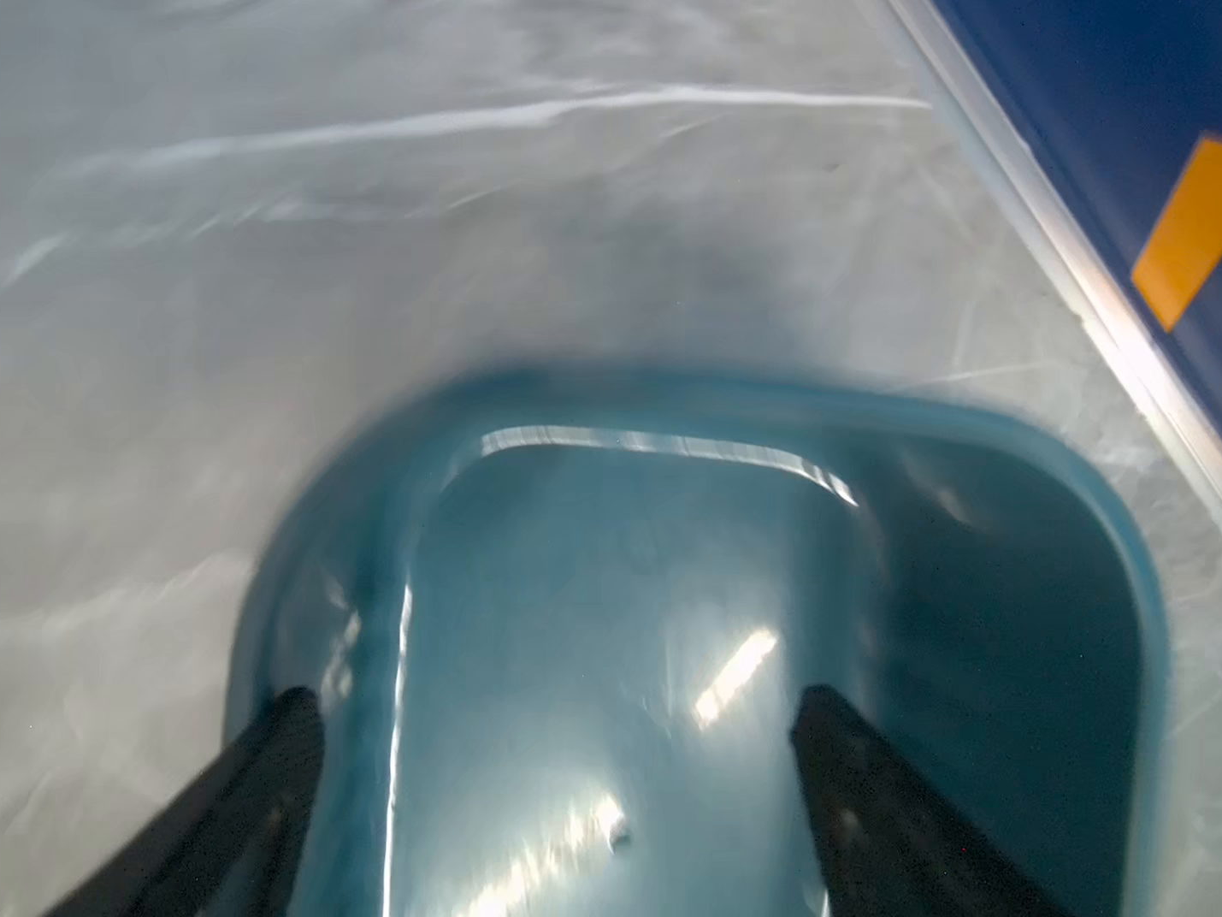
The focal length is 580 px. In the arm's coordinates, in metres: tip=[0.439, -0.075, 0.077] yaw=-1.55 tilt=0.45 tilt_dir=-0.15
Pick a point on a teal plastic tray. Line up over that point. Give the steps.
Teal plastic tray: at (561, 587)
Going straight down, the gripper lands at: (533, 583)
Gap right in the picture ≈ 0.007 m
Gap up in the picture ≈ -0.002 m
Picture right, in the arm's axes = (cos(yaw), sin(yaw)) = (cos(-1.55), sin(-1.55)) = (0.021, -1.000)
Picture up, in the arm's axes = (-sin(yaw), cos(yaw)) = (1.000, 0.021)
Move = gap right × picture right + gap up × picture up = 0.007 × (0.021, -1.000) + (-0.002) × (1.000, 0.021) = (-0.002, -0.007) m
New position = tip + move = (0.439, -0.075) + (-0.002, -0.007) = (0.437, -0.082) m
Length of the move = √((-0.002)² + (-0.007)²) = 0.007 m
Lined up before moving (within 0.02 m)? 0.007 < 0.02, so yes
